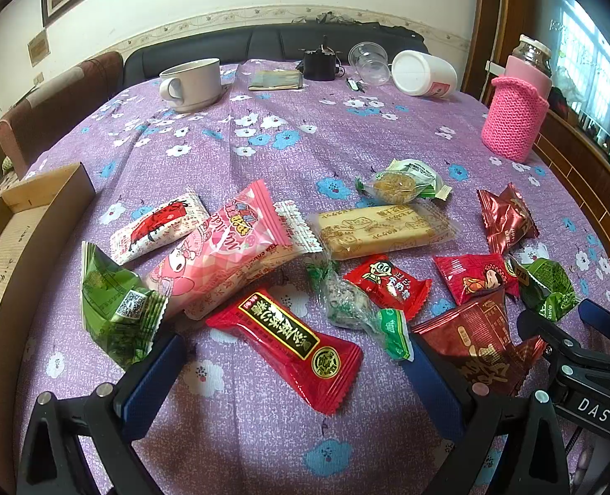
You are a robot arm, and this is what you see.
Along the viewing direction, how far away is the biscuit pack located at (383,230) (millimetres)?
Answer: ~137 millimetres
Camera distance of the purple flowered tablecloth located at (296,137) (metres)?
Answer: ~0.211 metres
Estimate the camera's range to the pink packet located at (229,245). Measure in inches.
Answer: ~3.8 inches
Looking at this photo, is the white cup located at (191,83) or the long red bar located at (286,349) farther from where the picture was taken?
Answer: The white cup
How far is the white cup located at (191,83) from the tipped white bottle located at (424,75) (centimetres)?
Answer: ~34.3 centimetres
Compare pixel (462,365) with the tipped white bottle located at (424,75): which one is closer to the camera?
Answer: Pixel (462,365)
